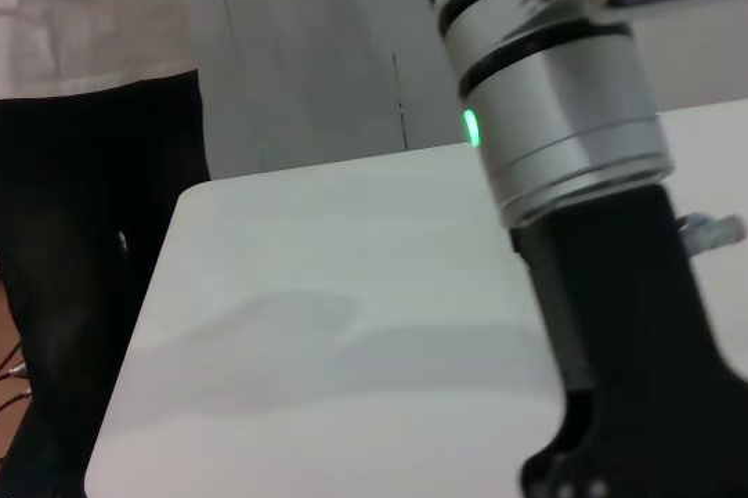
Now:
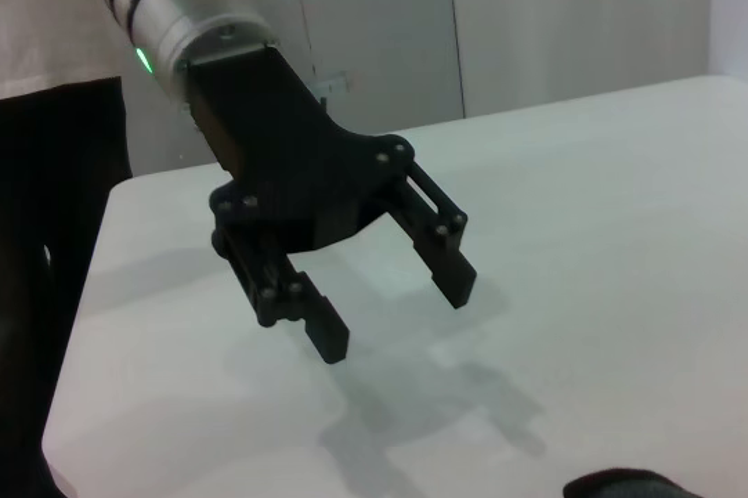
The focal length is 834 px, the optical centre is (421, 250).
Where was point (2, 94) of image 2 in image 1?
[80, 89]
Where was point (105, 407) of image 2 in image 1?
[153, 444]
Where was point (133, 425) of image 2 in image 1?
[178, 467]
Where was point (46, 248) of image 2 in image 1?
[121, 233]
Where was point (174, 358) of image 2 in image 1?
[225, 393]
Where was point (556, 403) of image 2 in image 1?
hidden
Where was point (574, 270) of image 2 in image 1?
hidden
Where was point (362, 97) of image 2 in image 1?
[438, 91]
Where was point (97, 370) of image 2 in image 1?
[148, 400]
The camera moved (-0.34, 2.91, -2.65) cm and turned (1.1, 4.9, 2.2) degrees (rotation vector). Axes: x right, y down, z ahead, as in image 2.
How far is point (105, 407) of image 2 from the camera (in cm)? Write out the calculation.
In image 1: (153, 444)
Lens distortion: small
Corrected for the turn = (153, 444) rotated by (-1.1, -4.9, -2.2) degrees = (79, 479)
Shift in y = 479 − 407 = 72 px
Pixels from centre = 479 − 250 = 229 px
Depth = (focal length × move down − pixels from centre × move ahead) / shift = (834 × 2.91 − 229 × (-2.65)) / 72 = (2426.94 − (-606.85)) / 72 = 3033.79 / 72 = 42.1 cm
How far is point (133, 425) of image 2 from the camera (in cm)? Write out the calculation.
In image 1: (178, 467)
Lens distortion: small
Corrected for the turn = (178, 467) rotated by (-1.1, -4.9, -2.2) degrees = (106, 502)
Shift in y = 502 − 425 = 77 px
Pixels from centre = 502 − 250 = 252 px
Depth = (focal length × move down − pixels from centre × move ahead) / shift = (834 × 2.91 − 252 × (-2.65)) / 77 = (2426.94 − (-667.8)) / 77 = 3094.74 / 77 = 40.2 cm
